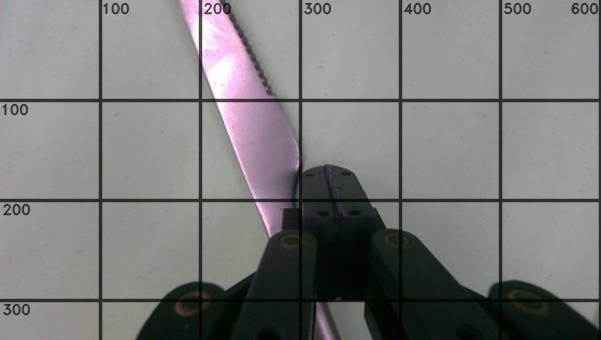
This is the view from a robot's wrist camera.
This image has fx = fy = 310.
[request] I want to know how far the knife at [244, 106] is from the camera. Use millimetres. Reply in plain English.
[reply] The camera is 103 mm from the knife at [244, 106].
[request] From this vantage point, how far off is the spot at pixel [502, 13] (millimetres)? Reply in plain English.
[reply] Its depth is about 124 mm.
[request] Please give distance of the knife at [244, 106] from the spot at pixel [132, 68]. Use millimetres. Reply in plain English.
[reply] It comes to 53 mm.
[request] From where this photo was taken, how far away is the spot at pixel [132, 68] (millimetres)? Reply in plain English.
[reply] The spot at pixel [132, 68] sits about 120 mm away.
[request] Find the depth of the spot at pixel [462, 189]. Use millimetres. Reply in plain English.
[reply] Roughly 123 mm from the viewpoint.
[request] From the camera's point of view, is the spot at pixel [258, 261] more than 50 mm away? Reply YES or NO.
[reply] YES
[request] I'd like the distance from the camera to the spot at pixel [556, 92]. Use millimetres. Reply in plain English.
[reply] 124 mm, roughly.
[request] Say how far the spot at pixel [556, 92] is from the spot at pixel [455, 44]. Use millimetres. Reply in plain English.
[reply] My estimate is 45 mm.
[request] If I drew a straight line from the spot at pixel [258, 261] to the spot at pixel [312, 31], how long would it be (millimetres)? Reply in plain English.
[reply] It's about 93 mm.
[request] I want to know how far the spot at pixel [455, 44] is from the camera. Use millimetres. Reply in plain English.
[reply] Somewhere near 124 mm.
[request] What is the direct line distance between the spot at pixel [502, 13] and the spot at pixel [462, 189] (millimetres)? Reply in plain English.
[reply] roughly 74 mm
